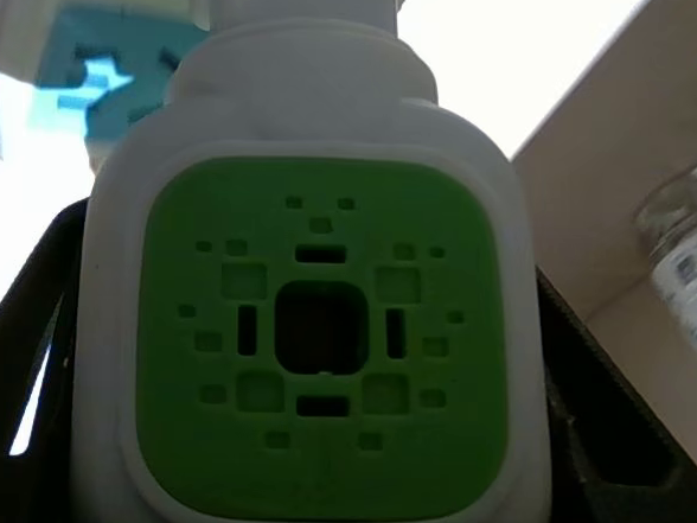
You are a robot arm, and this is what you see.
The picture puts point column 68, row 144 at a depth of 18.3 centimeters.
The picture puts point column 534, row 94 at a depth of 23.8 centimeters.
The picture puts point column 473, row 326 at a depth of 8.2 centimeters.
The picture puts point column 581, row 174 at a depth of 29.3 centimeters.
